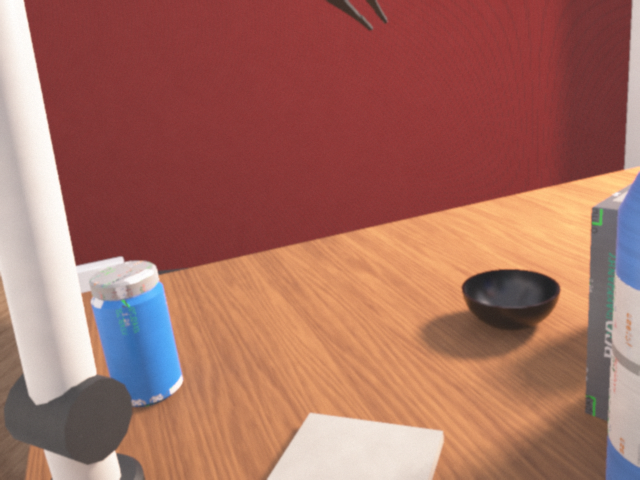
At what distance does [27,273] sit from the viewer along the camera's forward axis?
1.149 feet

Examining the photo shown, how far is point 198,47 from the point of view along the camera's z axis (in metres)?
3.061

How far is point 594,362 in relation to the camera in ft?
1.505

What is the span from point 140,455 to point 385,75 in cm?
280.0

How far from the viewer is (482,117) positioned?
312.4 cm

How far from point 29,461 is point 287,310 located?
304 mm

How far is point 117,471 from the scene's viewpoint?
1.352 ft

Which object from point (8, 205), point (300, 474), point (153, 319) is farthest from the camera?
point (153, 319)

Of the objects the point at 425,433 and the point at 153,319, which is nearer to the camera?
the point at 425,433

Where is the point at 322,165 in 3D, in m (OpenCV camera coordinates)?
(0.013, -0.385, 3.234)

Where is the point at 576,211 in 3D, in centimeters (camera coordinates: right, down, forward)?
(37.8, -4.2, 92.1)

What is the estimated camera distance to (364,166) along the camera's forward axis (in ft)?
10.591

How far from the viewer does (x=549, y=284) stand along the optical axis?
0.626 m

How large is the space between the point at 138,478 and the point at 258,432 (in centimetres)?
11.3

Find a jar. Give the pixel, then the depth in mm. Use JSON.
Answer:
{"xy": [136, 331], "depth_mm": 528}

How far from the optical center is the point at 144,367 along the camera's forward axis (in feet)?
1.768

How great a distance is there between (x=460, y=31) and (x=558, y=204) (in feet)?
7.421

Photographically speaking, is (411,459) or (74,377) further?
(411,459)
